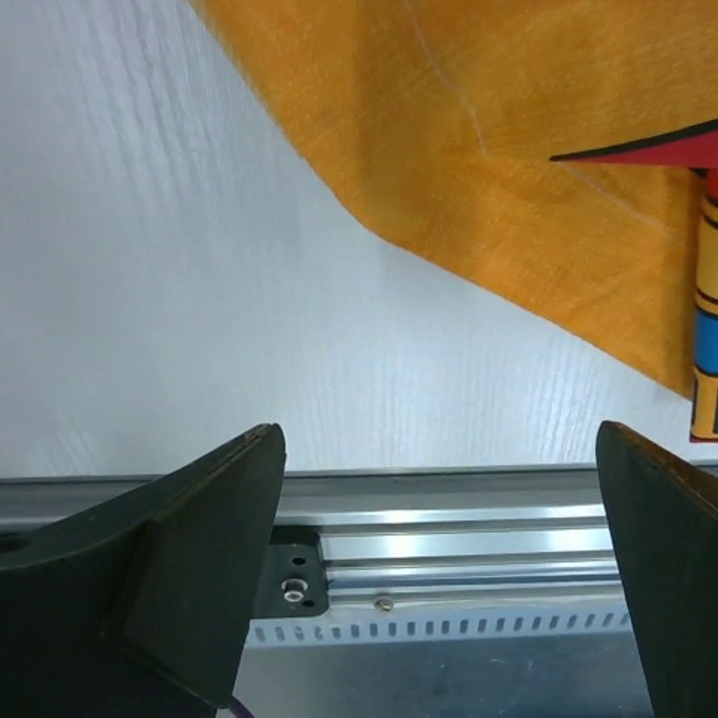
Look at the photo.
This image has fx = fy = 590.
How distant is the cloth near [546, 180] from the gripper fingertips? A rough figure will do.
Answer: 3 inches
